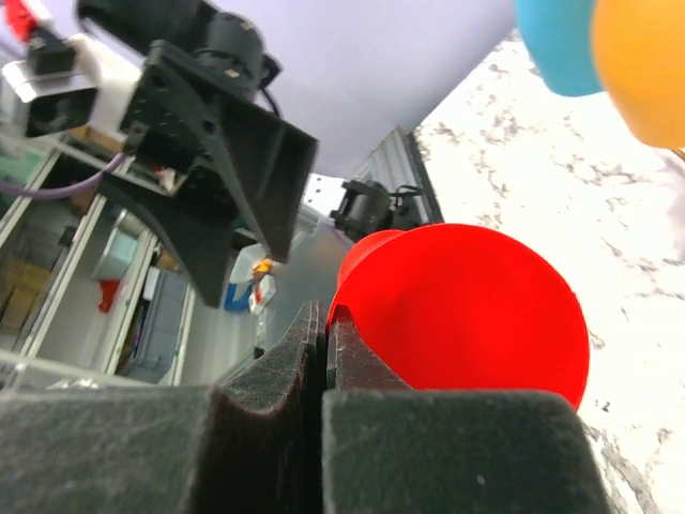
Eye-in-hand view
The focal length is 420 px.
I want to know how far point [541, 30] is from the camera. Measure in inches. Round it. 10 in
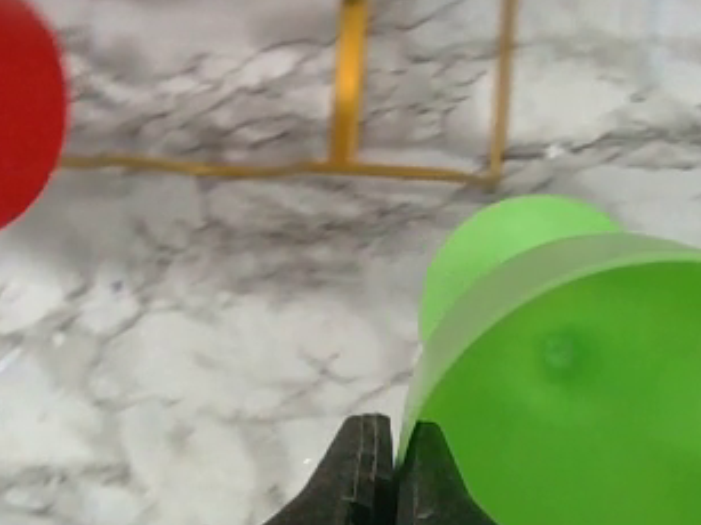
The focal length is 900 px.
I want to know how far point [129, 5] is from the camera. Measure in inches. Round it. 19 in
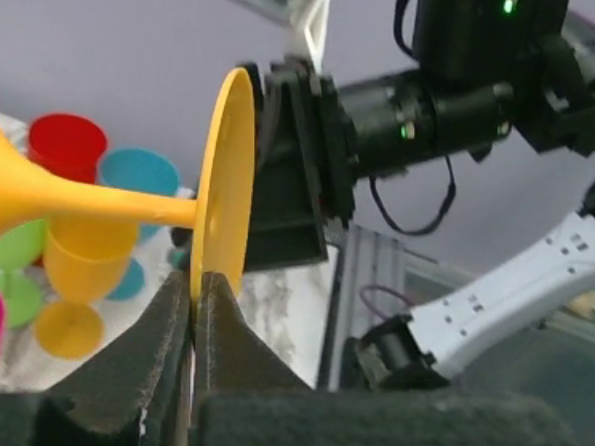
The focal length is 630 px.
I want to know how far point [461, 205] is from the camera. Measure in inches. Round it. 36 in
